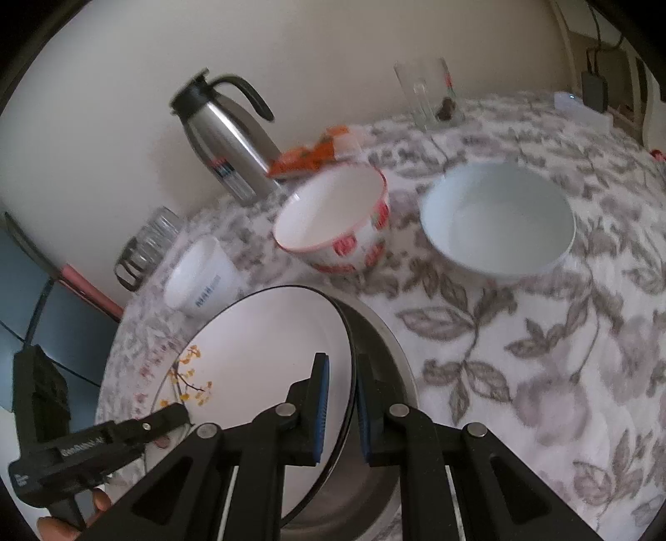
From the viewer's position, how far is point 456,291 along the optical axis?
0.184 metres

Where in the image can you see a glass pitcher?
[145, 246]

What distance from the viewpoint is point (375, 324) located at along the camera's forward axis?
165mm

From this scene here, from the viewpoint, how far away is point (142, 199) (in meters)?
0.599

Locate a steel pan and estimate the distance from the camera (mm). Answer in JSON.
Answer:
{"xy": [374, 345], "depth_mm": 161}

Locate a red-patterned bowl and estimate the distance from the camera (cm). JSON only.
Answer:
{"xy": [333, 217], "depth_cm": 27.7}

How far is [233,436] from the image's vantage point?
0.225ft

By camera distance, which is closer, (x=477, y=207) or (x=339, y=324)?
(x=339, y=324)

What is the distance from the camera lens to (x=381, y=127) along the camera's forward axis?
0.393m

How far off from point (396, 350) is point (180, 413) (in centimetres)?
17.4

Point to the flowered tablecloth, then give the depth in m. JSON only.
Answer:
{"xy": [541, 354], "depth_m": 0.129}

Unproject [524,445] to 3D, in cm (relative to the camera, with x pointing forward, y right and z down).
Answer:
(10.5, 11.6, 9.4)

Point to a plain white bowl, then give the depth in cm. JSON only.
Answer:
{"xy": [495, 217], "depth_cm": 17.6}

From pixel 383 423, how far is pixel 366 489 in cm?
8.1

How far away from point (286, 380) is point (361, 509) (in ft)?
0.319

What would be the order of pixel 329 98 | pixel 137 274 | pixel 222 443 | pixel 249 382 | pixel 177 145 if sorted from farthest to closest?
pixel 137 274 > pixel 177 145 > pixel 329 98 > pixel 249 382 > pixel 222 443

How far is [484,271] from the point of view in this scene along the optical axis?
127mm

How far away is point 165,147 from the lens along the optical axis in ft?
1.567

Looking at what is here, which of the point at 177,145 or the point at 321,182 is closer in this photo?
the point at 321,182

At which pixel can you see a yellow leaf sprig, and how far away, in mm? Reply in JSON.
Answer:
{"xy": [202, 397], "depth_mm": 178}

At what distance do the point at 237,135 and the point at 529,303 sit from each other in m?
0.460

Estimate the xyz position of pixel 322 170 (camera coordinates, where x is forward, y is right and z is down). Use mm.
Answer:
(388, -26, -202)

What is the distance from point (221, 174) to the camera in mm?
387
